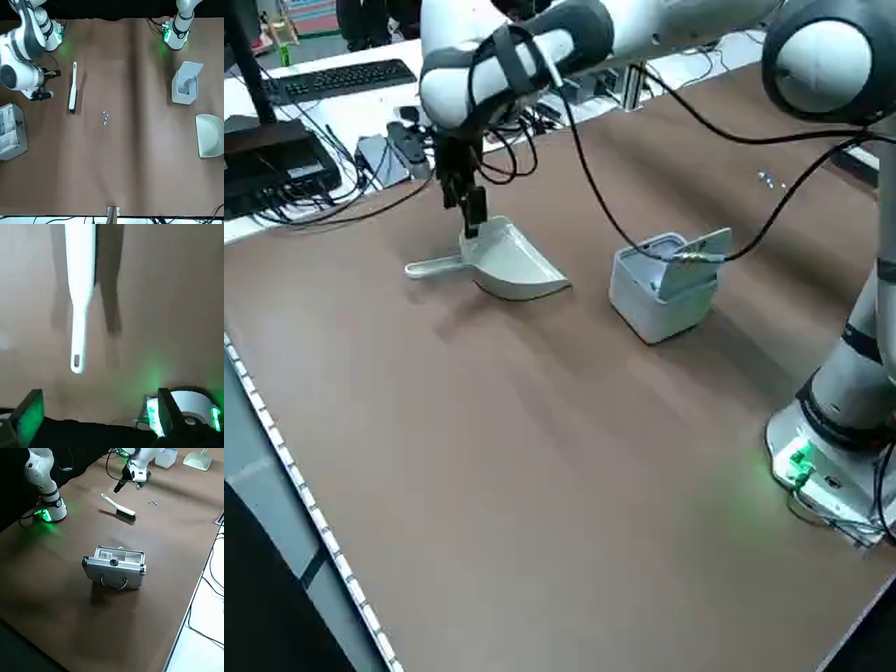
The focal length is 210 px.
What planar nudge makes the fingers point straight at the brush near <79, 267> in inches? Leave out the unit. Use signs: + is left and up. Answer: (+2, +4)
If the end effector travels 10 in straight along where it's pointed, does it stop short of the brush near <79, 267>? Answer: No
